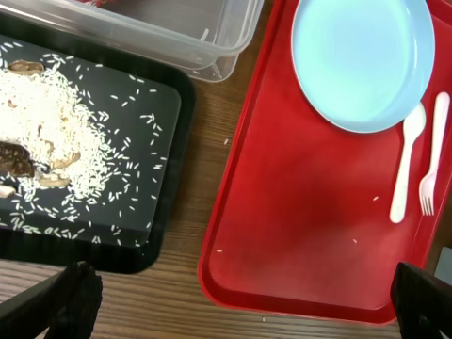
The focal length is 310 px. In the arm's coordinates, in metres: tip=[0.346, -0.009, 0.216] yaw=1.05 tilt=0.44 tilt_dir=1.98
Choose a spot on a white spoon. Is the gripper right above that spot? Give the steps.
White spoon: at (413, 123)
Spot straight below the gripper: (184, 180)
Error right in the picture: about 0.278 m
Error up in the picture: about 0.064 m
Picture right, in the arm's axes = (cos(yaw), sin(yaw)) = (cos(1.05), sin(1.05)) = (0.498, 0.867)
Picture up, in the arm's axes = (-sin(yaw), cos(yaw)) = (-0.867, 0.498)
Move = error right * picture right + error up * picture up = 0.278 * (0.498, 0.867) + 0.064 * (-0.867, 0.498) = (0.083, 0.273) m
Target = tip + move = (0.346, -0.009) + (0.083, 0.273) = (0.429, 0.264) m
Length of the move = sqrt(0.083^2 + 0.273^2) = 0.285 m
Lined up (within 0.02 m)? 0.285 >= 0.02, so no
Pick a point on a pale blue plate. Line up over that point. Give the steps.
Pale blue plate: at (362, 39)
Spot straight below the gripper: (184, 180)
Error right in the picture: about 0.199 m
Error up in the picture: about 0.157 m
Picture right, in the arm's axes = (cos(yaw), sin(yaw)) = (cos(1.05), sin(1.05)) = (0.498, 0.867)
Picture up, in the arm's axes = (-sin(yaw), cos(yaw)) = (-0.867, 0.498)
Move = error right * picture right + error up * picture up = 0.199 * (0.498, 0.867) + 0.157 * (-0.867, 0.498) = (-0.037, 0.251) m
Target = tip + move = (0.346, -0.009) + (-0.037, 0.251) = (0.309, 0.242) m
Length of the move = sqrt((-0.037)^2 + 0.251^2) = 0.254 m
Lined up before moving (within 0.02 m)? 0.254 >= 0.02, so no
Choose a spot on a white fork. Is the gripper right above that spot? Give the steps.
White fork: at (443, 99)
Spot straight below the gripper: (184, 180)
Error right in the picture: about 0.323 m
Error up in the picture: about 0.096 m
Picture right, in the arm's axes = (cos(yaw), sin(yaw)) = (cos(1.05), sin(1.05)) = (0.498, 0.867)
Picture up, in the arm's axes = (-sin(yaw), cos(yaw)) = (-0.867, 0.498)
Move = error right * picture right + error up * picture up = 0.323 * (0.498, 0.867) + 0.096 * (-0.867, 0.498) = (0.078, 0.328) m
Target = tip + move = (0.346, -0.009) + (0.078, 0.328) = (0.424, 0.319) m
Length of the move = sqrt(0.078^2 + 0.328^2) = 0.337 m
Lined up (within 0.02 m)? 0.337 >= 0.02, so no
